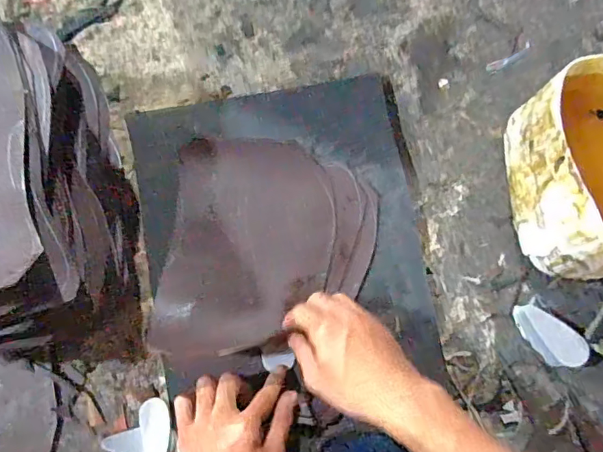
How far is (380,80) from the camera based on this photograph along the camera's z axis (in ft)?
1.94

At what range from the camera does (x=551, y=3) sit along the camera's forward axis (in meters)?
0.64

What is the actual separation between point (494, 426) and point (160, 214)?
407 mm

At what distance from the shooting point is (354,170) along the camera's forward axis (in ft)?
1.79

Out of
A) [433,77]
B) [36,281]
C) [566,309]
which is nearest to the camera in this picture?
[36,281]

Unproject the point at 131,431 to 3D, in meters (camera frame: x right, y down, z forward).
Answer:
(-0.171, 0.207, 0.470)

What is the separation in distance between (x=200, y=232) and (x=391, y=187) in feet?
0.70

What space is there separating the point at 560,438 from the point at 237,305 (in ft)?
1.15

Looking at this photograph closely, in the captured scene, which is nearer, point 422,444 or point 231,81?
point 422,444

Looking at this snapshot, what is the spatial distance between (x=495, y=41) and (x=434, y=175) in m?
0.19

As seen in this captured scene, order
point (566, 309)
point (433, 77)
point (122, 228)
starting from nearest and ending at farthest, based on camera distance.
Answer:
point (122, 228), point (566, 309), point (433, 77)

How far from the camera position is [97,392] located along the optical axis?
1.548ft

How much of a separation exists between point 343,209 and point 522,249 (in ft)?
0.63

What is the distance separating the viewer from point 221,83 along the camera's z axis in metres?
0.58

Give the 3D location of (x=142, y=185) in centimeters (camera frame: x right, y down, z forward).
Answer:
(-17.5, -4.4, 52.2)

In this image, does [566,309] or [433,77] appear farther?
[433,77]

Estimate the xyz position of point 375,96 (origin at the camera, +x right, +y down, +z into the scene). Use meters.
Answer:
(0.083, -0.149, 0.582)

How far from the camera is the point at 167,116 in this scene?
55.5 centimetres

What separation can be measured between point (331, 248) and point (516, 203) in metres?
0.20

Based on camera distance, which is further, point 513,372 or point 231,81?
point 231,81

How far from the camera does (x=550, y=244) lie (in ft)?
1.62

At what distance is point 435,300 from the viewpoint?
53.4 centimetres

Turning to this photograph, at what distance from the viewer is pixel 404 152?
57.3cm
